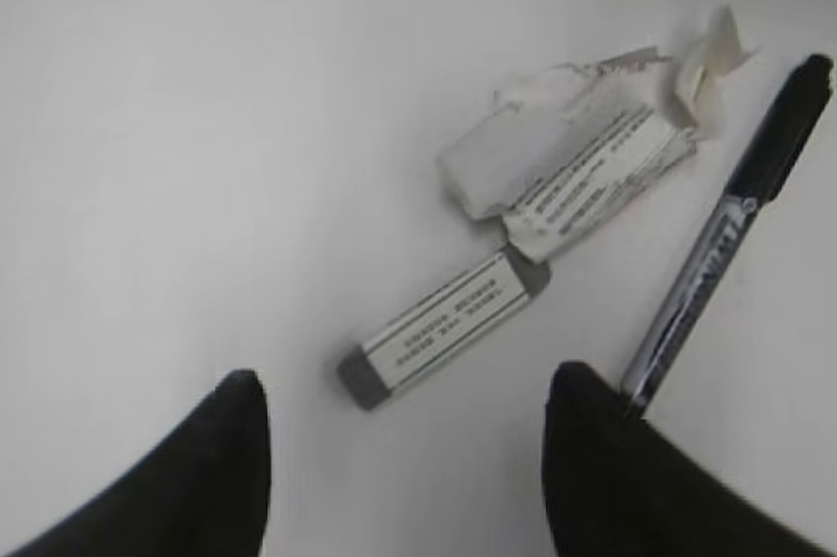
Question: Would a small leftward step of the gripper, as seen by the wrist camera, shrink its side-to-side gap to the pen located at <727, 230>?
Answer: no

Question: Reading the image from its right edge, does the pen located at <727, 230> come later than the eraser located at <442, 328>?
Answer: no

